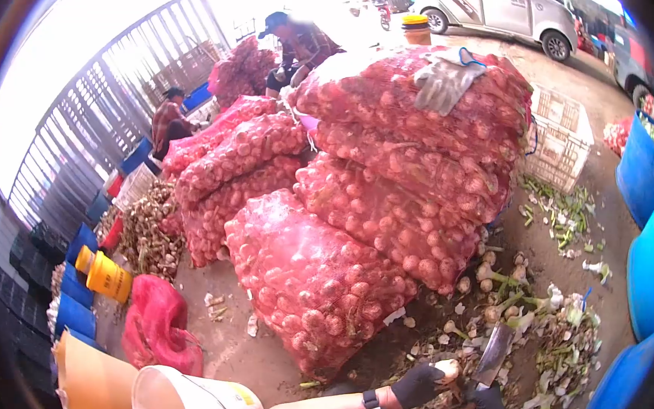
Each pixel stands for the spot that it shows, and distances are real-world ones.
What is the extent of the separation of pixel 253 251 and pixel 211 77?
77.21 inches

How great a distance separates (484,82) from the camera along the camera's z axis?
341 mm

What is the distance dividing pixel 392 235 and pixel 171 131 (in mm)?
2096

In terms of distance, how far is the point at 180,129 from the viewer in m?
1.75

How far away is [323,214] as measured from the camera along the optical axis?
80.3cm

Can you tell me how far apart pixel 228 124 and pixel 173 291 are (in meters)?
1.04

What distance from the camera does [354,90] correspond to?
50.7 cm

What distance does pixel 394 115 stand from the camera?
19.29 inches

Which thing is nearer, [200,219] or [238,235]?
[238,235]

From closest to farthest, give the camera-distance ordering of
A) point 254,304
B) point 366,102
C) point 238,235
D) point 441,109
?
point 441,109, point 366,102, point 254,304, point 238,235

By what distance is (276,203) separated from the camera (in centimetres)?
84.0

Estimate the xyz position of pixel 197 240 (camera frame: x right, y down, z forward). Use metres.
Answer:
(-0.573, 0.154, 0.897)

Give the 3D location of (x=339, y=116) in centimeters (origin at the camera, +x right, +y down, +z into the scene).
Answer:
(3.5, -24.7, 61.8)

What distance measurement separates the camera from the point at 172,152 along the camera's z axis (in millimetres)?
1019

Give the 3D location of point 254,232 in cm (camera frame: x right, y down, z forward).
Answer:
(-24.2, 9.1, 74.0)

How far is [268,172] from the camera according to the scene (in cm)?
103.8

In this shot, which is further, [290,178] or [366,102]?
[290,178]

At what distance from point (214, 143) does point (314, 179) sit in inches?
29.36

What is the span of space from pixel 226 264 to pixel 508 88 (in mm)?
1172

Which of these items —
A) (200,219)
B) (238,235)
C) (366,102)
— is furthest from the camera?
(200,219)

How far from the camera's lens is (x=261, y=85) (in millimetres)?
1942

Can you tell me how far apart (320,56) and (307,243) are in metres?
1.16
